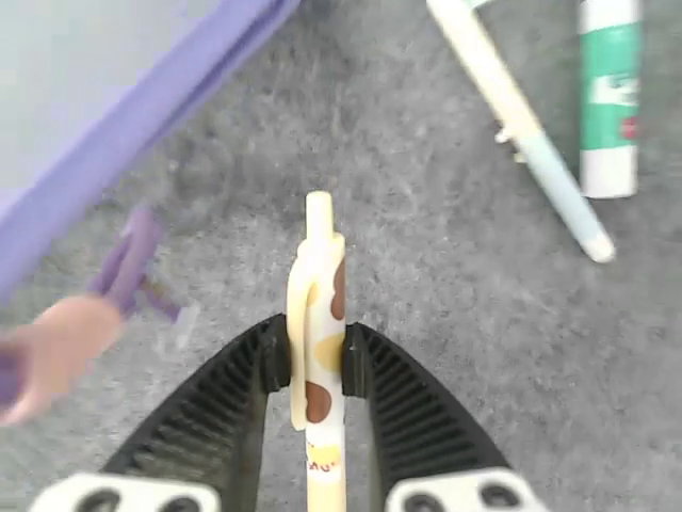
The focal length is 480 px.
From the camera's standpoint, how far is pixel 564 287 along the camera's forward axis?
239 millimetres

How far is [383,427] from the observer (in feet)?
0.31

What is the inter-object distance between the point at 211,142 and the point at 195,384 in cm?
14.1

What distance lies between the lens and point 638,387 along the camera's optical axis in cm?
25.2

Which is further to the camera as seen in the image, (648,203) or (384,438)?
(648,203)

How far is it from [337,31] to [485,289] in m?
0.14

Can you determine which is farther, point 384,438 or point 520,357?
point 520,357

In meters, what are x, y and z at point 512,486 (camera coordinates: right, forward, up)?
(0.025, 0.074, -0.035)

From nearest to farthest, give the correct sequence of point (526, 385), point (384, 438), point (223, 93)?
point (384, 438)
point (223, 93)
point (526, 385)

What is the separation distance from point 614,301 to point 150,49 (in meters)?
0.25

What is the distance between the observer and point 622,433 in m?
0.26

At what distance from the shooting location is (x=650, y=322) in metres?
0.25

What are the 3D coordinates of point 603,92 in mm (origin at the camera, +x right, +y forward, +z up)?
(107, 205, 70)

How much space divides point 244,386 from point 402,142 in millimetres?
150

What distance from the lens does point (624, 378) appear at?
0.25 metres

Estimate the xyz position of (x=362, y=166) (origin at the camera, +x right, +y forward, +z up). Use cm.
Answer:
(0.5, 22.2, 4.1)

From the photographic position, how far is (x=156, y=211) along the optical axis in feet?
0.72

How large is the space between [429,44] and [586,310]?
0.492 feet

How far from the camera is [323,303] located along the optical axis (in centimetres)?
12.4

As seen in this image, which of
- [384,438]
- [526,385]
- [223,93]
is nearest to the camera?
[384,438]

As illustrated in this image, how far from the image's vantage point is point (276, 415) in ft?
0.79

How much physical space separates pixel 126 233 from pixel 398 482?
0.18 metres
